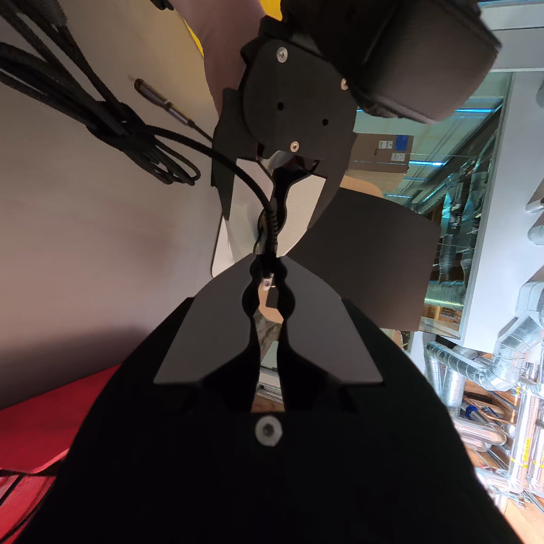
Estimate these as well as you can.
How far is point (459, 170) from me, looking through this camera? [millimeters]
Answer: Close to 3810 mm.
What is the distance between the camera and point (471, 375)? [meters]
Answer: It's about 2.374 m away.
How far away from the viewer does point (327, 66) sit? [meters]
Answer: About 0.123 m from the camera.
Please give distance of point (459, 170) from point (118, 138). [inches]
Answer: Approximately 202.8 in.
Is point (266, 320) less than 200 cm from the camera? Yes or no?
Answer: No
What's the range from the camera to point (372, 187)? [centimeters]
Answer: Close to 50.7 cm.
